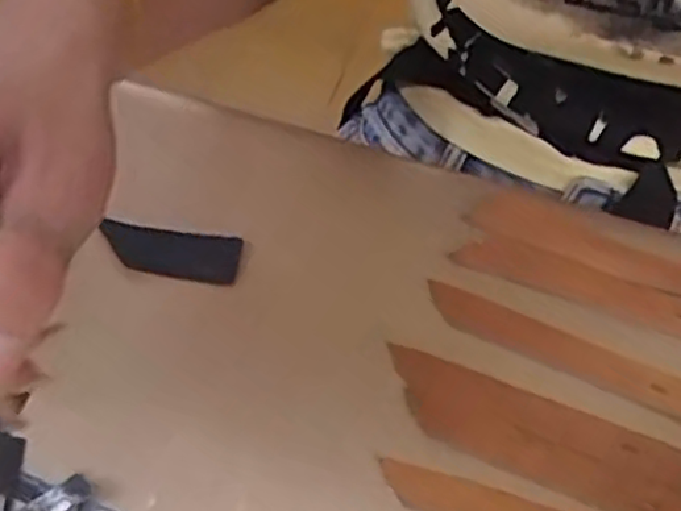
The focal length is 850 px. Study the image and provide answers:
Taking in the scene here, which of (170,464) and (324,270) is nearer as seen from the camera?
(170,464)

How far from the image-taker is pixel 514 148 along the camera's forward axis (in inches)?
16.43

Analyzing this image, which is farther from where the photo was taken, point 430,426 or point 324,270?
point 324,270

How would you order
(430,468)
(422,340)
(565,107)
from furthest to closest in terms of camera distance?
(565,107), (422,340), (430,468)

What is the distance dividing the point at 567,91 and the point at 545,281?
9.1cm

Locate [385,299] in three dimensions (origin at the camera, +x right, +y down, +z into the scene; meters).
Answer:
(0.019, 0.019, 0.346)

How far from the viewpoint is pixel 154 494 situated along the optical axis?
0.309m

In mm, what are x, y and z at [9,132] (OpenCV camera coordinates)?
(-80, -29, 216)

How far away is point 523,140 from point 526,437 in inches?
6.47

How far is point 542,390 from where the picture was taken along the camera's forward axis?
326 millimetres

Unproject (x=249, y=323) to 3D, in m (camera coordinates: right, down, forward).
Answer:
(-0.037, 0.028, 0.348)

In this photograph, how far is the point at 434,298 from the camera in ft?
1.142

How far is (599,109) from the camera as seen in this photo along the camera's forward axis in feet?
1.238

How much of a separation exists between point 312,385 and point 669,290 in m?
0.152

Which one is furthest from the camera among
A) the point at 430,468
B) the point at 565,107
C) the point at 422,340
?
the point at 565,107

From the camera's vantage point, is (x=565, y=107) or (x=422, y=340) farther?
(x=565, y=107)

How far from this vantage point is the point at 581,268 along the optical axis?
0.353 meters

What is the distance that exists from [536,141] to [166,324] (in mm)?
197

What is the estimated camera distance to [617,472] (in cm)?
30.0

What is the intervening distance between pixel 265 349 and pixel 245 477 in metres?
0.054

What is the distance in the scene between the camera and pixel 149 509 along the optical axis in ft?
1.005

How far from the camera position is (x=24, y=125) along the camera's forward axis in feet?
0.713

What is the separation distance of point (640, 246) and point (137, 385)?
217 mm
